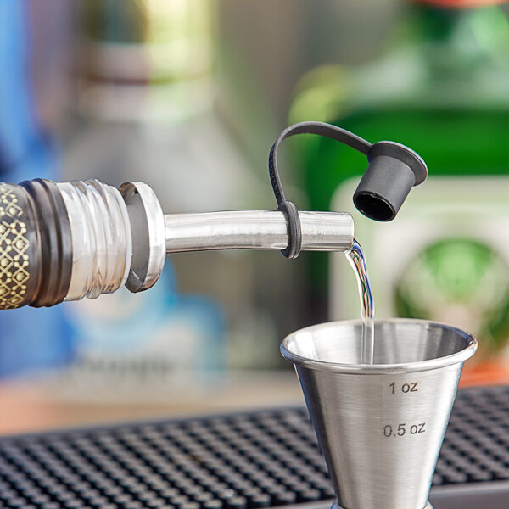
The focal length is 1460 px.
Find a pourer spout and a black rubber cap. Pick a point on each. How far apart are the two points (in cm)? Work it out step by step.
Pourer spout: at (256, 231), depth: about 32.6 cm
Black rubber cap: at (388, 180), depth: about 33.4 cm
Offset in the image plane: about 3.2 cm
Depth offset = 33.4 - 32.6 = 0.8 cm
Straight-line distance = sqrt(offset in the image plane^2 + depth offset^2) = sqrt(3.2^2 + 0.8^2) = 3.3 cm
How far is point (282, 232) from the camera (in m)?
0.327
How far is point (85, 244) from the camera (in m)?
0.310
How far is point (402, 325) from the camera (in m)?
0.359
